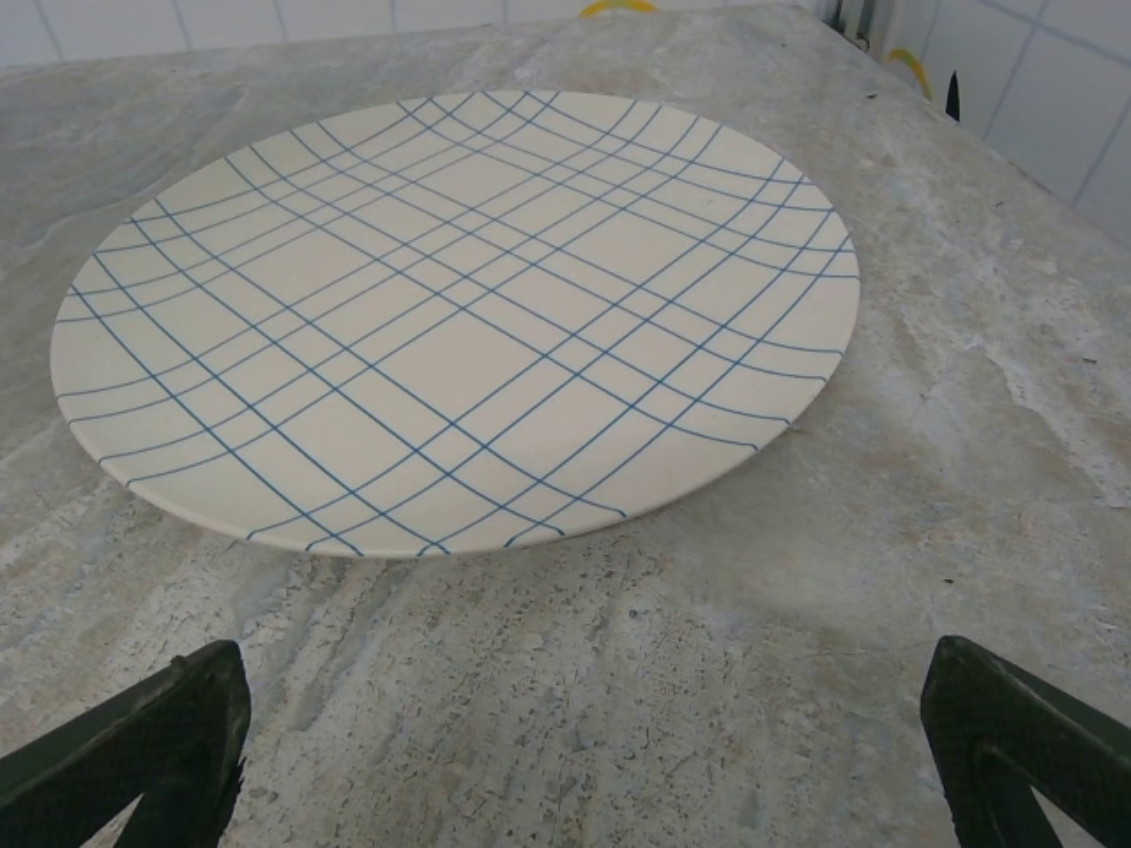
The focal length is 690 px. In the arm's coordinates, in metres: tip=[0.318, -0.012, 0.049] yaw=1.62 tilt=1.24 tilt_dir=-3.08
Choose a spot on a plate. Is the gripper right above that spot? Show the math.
Plate: at (485, 318)
Spot straight below the gripper: (593, 781)
Gap right in the picture ≈ -0.032 m
Gap up in the picture ≈ 0.132 m
Picture right, in the arm's axes = (cos(yaw), sin(yaw)) = (cos(1.62), sin(1.62)) = (-0.049, 0.999)
Picture up, in the arm's axes = (-sin(yaw), cos(yaw)) = (-0.999, -0.049)
Move = gap right × picture right + gap up × picture up = -0.032 × (-0.049, 0.999) + 0.132 × (-0.999, -0.049) = (-0.130, -0.038) m
Target = tip + move = (0.318, -0.012) + (-0.130, -0.038) = (0.188, -0.050) m
Length of the move = √((-0.130)² + (-0.038)²) = 0.135 m
Lined up (within 0.02 m)? 0.135 ≥ 0.02, so no
